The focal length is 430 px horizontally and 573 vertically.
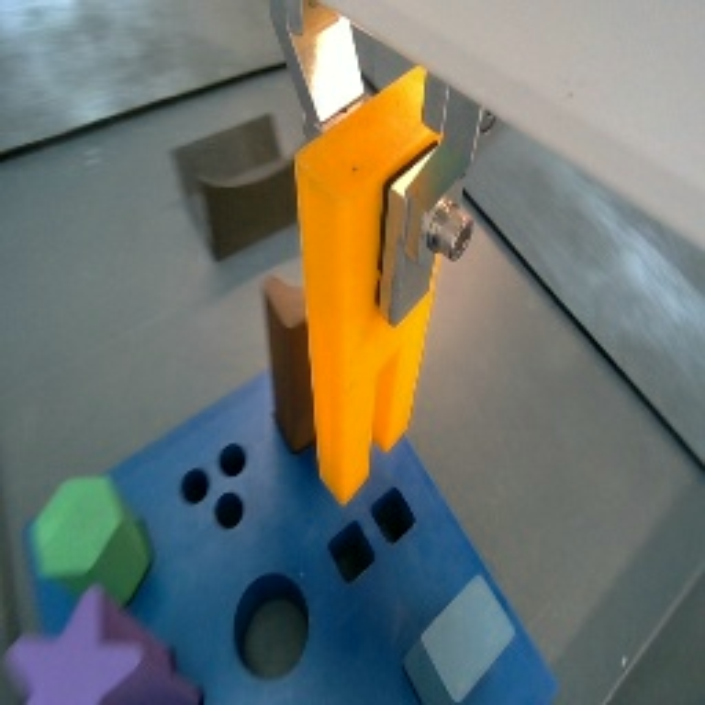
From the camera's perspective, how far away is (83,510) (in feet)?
0.71

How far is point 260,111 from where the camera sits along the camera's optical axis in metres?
0.56

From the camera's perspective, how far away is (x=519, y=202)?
1.538ft

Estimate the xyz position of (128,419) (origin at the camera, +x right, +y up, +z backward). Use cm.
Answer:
(-17.7, -4.0, -35.2)

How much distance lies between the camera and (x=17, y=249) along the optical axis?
16.82 inches

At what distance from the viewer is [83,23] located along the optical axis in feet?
1.65

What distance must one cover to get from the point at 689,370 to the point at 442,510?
10.31 inches

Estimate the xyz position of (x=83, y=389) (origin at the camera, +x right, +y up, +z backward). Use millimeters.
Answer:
(-220, -22, -361)

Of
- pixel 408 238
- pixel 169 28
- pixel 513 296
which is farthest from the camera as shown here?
pixel 169 28

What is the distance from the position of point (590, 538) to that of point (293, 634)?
0.763 ft

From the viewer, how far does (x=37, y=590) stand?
0.803 ft

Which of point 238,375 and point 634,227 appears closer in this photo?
point 238,375

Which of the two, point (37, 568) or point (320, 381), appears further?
point (37, 568)

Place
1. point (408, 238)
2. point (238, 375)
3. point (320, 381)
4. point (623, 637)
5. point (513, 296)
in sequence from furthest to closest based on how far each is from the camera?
point (513, 296) → point (238, 375) → point (623, 637) → point (320, 381) → point (408, 238)

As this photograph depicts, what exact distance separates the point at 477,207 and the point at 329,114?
0.41 m

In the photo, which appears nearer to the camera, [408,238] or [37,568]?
[408,238]

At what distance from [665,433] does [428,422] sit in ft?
0.70

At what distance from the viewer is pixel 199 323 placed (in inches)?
15.78

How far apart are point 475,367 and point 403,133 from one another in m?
0.30

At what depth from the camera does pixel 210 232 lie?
1.356ft

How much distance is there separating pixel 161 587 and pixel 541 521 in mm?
275

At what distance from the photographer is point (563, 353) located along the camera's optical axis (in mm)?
413

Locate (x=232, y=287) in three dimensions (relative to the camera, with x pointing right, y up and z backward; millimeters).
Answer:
(-109, 50, -423)
